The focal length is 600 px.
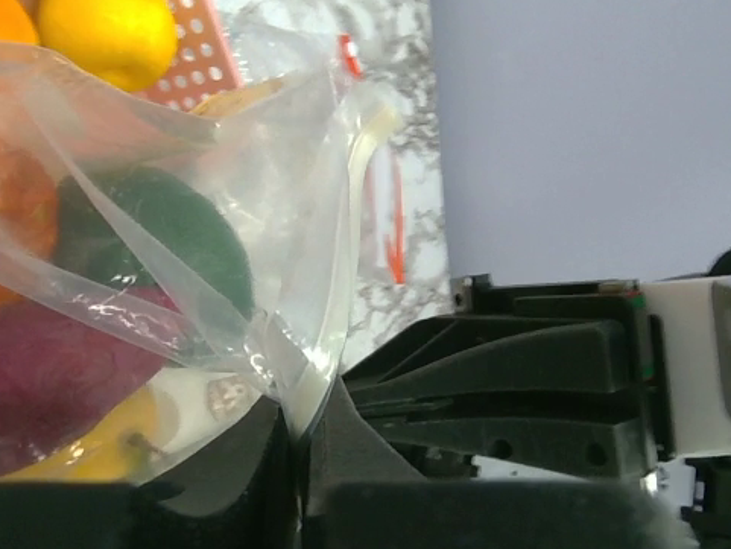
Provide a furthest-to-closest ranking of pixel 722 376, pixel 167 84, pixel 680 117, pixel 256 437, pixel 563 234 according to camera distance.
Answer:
pixel 563 234 → pixel 680 117 → pixel 167 84 → pixel 722 376 → pixel 256 437

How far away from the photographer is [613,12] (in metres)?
0.743

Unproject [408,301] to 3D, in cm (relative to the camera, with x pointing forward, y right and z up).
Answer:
(78.9, 5.5, -3.7)

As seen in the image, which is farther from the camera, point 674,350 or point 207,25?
point 207,25

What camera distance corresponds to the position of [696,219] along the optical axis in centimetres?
75.0

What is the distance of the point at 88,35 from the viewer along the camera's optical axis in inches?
12.73

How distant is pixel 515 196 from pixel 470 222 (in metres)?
0.077

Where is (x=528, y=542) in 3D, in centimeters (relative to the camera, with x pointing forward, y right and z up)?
(3.1, 0.9, -1.4)

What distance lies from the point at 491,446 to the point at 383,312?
52.5cm

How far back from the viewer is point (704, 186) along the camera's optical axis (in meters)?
0.738

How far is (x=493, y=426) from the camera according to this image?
8.32 inches

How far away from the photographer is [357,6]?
2.162 feet

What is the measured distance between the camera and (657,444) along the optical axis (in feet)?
0.665

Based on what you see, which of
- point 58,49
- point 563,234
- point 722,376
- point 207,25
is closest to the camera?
point 722,376

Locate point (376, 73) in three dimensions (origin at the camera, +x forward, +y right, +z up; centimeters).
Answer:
(69.7, 1.1, 23.0)

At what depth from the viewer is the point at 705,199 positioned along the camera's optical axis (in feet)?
2.428

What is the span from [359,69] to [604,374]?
54.2 centimetres

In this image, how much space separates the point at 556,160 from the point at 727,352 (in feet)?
2.242

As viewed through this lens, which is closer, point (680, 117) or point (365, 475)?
point (365, 475)

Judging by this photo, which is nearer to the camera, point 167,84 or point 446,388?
point 446,388

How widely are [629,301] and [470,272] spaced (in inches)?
28.65

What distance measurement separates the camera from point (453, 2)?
0.829 m
